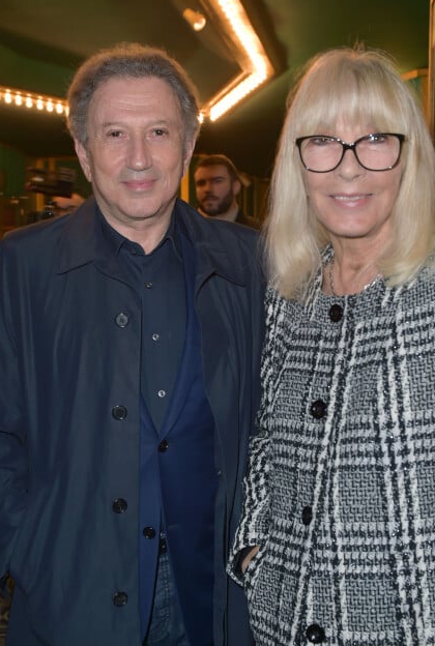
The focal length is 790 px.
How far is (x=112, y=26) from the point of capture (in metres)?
7.86

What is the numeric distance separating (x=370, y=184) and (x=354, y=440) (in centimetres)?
47

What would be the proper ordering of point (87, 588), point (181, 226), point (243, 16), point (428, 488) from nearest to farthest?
point (428, 488), point (87, 588), point (181, 226), point (243, 16)

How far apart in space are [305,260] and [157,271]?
0.36 m

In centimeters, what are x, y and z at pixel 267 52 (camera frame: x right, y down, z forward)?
(52, -277, 828)

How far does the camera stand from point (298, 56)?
852 cm

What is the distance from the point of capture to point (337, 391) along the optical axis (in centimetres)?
145

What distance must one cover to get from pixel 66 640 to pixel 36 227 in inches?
36.1

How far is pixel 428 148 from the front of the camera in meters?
1.49

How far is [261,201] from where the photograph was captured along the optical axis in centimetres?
1802

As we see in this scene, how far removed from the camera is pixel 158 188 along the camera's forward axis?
5.89ft

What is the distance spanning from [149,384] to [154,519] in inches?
11.5

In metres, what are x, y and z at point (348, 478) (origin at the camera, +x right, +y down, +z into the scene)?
(0.23, 0.28, 1.39)

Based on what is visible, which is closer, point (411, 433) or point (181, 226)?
point (411, 433)

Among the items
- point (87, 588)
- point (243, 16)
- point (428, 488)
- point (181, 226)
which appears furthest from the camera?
point (243, 16)

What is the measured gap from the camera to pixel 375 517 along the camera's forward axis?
1.35m

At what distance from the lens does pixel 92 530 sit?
1643 millimetres

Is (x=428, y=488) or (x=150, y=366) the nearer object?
(x=428, y=488)

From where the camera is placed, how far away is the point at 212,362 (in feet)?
5.68

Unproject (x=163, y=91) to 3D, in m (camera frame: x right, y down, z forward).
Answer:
(-0.12, -0.53, 1.85)

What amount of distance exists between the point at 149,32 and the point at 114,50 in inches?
257

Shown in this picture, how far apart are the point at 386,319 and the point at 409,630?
0.54 m
